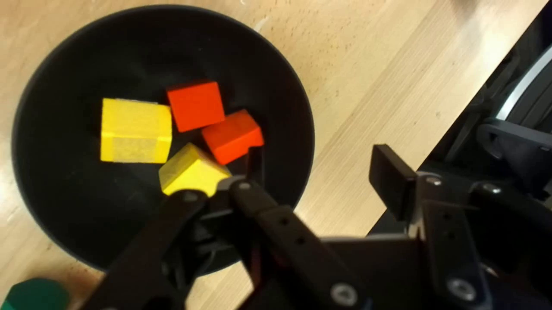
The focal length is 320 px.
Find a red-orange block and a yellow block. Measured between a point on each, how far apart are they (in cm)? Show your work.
Red-orange block: pixel (198, 106), depth ≈ 22.3 cm
Yellow block: pixel (136, 130), depth ≈ 20.1 cm
Offset across the image ≈ 3.9 cm
Depth offset = 22.3 − 20.1 = 2.2 cm
Distance = √(offset across the image² + depth offset²) = √(3.9² + 2.2²) = 4.5 cm
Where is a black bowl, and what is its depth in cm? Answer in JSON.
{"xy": [65, 202], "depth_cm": 20.5}
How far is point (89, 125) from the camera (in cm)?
21.8
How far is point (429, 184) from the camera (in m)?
0.121
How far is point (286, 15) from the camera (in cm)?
26.3
